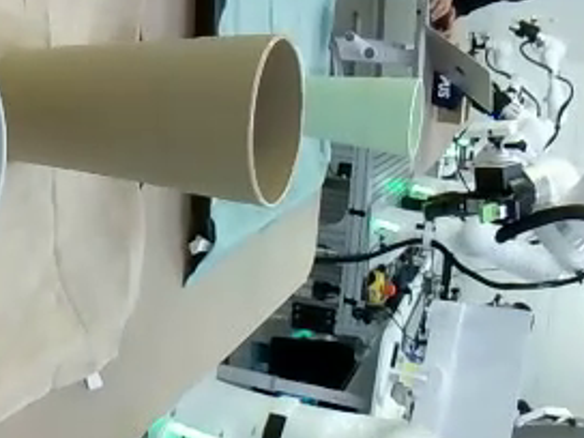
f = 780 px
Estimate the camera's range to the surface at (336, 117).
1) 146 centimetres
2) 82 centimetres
2) 82 centimetres
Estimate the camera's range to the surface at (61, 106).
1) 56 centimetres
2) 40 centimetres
2) 40 centimetres
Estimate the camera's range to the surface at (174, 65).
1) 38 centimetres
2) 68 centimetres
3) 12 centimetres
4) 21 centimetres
1) 38 centimetres
